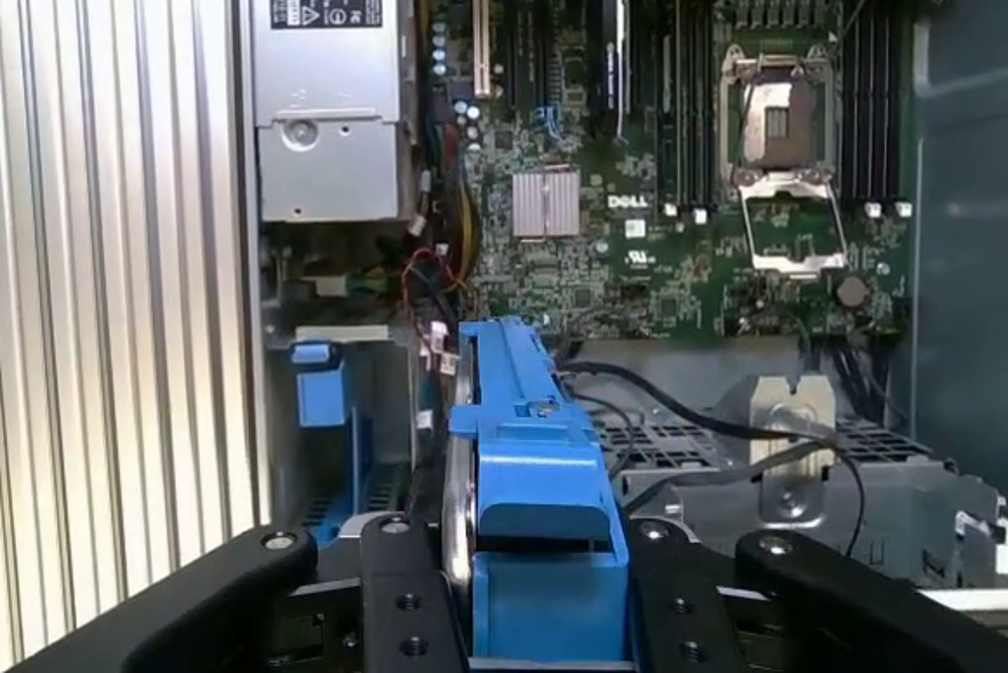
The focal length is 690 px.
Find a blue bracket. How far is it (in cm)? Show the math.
Position in the image: (550, 578)
Edges: (477, 498), (608, 485)
Span in the image = sqrt((608 - 477)**2 + (498 - 485)**2) = 132 px
Physical span ~ 2.0 cm
Depth = focal length * physical span / span in the image = 690 * 2.0 / 132 = 10.5 cm
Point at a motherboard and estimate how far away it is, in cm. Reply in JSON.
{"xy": [669, 101], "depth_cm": 45.0}
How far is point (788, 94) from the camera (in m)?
0.46
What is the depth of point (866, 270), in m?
0.47
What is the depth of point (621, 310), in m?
0.47
